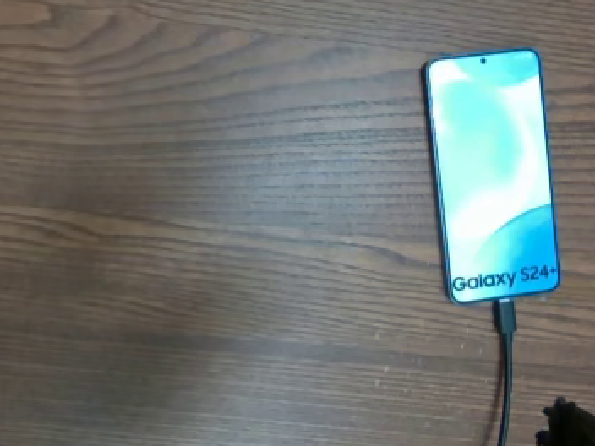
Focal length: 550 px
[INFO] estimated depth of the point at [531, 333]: 37.9 centimeters.
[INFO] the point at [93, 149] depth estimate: 32.9 centimeters.
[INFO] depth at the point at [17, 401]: 32.6 centimeters.
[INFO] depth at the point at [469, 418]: 37.4 centimeters.
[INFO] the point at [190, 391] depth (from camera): 34.4 centimeters.
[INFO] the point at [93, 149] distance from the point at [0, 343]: 13.4 centimeters.
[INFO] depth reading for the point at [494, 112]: 36.0 centimeters.
